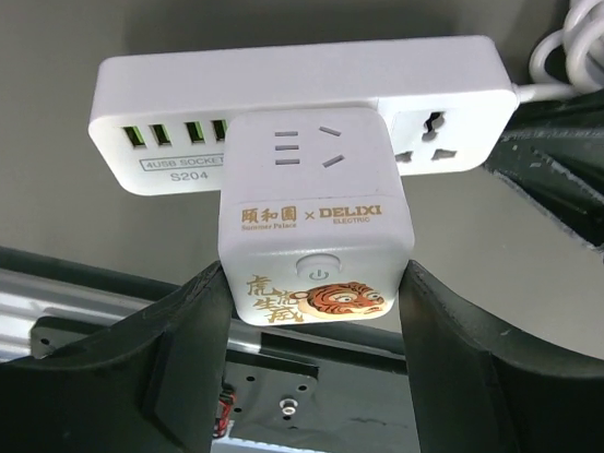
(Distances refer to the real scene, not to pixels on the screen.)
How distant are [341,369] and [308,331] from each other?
1.68 inches

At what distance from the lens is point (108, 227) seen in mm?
253

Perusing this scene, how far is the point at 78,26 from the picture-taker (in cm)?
19.0

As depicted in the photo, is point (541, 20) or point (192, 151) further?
point (541, 20)

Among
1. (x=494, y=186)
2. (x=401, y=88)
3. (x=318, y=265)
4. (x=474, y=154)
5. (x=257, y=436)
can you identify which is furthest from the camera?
(x=257, y=436)

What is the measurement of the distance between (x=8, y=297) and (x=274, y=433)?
0.751 ft

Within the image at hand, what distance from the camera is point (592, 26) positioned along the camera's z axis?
17.4cm

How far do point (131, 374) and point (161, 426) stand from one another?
0.018m

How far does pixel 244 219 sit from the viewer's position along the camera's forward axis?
0.412 feet

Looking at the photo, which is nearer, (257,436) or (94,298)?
(94,298)

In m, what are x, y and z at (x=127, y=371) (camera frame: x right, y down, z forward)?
(-0.027, 0.022, 0.066)

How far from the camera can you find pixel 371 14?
188 millimetres

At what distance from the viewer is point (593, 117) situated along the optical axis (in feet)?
0.560

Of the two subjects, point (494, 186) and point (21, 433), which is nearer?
point (21, 433)

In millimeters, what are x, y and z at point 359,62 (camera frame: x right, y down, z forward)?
(22, -63, 161)

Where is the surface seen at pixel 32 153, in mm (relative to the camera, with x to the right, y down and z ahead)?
(-142, -39, 225)

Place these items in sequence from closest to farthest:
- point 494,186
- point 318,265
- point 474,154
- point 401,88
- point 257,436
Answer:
point 318,265 < point 401,88 < point 474,154 < point 494,186 < point 257,436

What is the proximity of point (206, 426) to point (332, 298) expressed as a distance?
0.176 feet

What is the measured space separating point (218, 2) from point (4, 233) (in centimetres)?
18.5

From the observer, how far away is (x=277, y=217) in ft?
0.414

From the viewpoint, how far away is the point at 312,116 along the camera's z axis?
0.149m

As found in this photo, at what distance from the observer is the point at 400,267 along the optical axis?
13.3cm

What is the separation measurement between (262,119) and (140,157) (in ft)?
0.180
